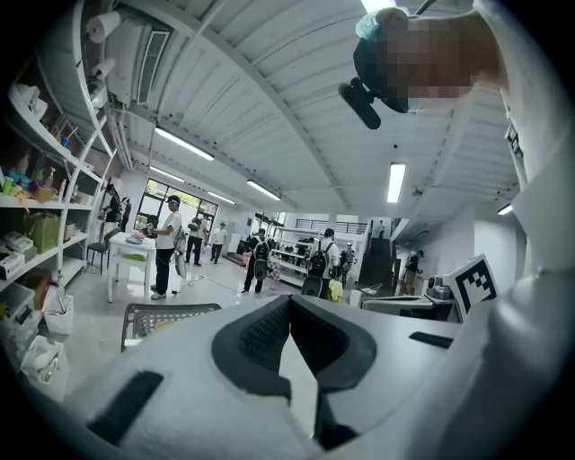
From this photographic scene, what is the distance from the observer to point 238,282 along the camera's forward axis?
10.632ft

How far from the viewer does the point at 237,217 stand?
5236mm

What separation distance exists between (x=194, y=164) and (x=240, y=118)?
252.5 centimetres

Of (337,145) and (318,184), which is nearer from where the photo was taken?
(337,145)

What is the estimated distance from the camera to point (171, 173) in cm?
338.9

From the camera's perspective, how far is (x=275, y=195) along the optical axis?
3.745m

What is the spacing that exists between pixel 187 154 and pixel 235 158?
4.591ft

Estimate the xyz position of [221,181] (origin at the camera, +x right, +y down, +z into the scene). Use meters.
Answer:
(-2.206, -1.561, 4.162)

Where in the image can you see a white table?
(132, 243)

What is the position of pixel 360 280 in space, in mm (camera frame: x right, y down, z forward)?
(3009, 2191, 4950)

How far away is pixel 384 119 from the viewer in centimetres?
117.7

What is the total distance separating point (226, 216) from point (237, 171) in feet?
8.056

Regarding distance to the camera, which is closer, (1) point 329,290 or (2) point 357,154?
(2) point 357,154

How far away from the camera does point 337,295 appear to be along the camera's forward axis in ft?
7.192

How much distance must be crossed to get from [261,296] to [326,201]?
127.29 inches

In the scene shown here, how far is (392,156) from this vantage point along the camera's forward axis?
1.723 metres

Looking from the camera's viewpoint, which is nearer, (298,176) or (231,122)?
(231,122)

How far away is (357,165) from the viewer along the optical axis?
2.233m
